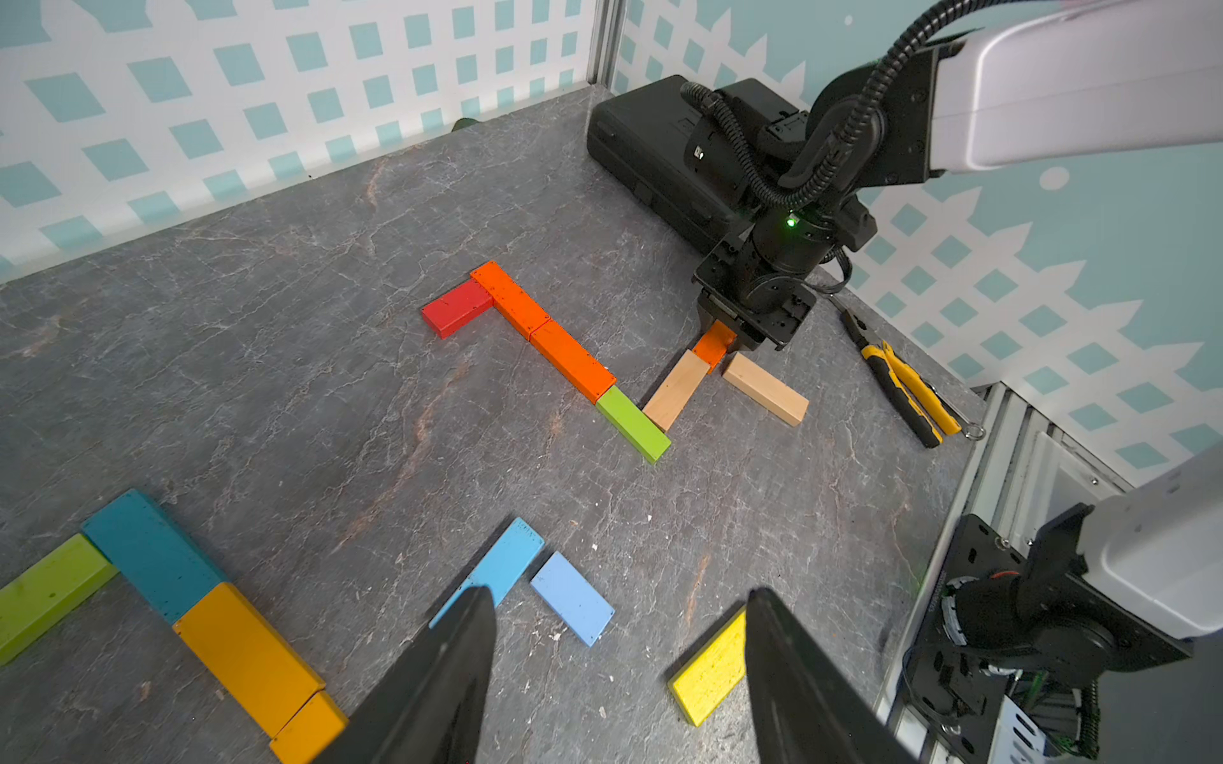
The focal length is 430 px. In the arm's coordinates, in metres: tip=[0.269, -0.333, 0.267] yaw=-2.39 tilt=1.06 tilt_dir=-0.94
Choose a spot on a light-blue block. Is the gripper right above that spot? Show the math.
Light-blue block: pixel (571, 600)
Going straight down, the gripper lands at: (539, 650)
Error right in the image ~ 0.020 m
Error up in the image ~ 0.029 m
Image right, in the arm's axes = (cos(yaw), sin(yaw)) = (cos(-2.39), sin(-2.39)) = (-0.731, -0.683)
Image up, in the arm's axes = (-sin(yaw), cos(yaw)) = (0.683, -0.731)
Move = error right * image right + error up * image up = 0.020 * (-0.731, -0.683) + 0.029 * (0.683, -0.731) = (0.005, -0.035) m
Goal = tip + move = (0.269, -0.333) + (0.005, -0.035) = (0.274, -0.368) m
Distance to move = sqrt(0.005**2 + (-0.035)**2) = 0.035 m
Lined up (within 0.02 m)? 0.035 >= 0.02, so no
